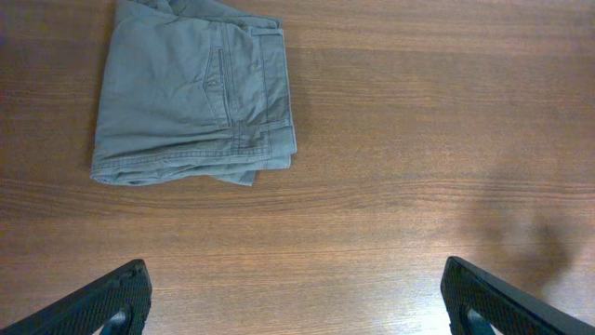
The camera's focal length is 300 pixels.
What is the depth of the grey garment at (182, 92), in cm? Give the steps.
True size ≈ 27.1 cm
Endpoints: (101, 92), (288, 92)
Apparent size = 288 - 101 = 187 px
Distance from the camera = focal length × true size / apparent size = 300 × 27.1 / 187 = 43.5 cm
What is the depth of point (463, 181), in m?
0.49
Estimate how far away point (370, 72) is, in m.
0.52
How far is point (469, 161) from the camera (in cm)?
50.3
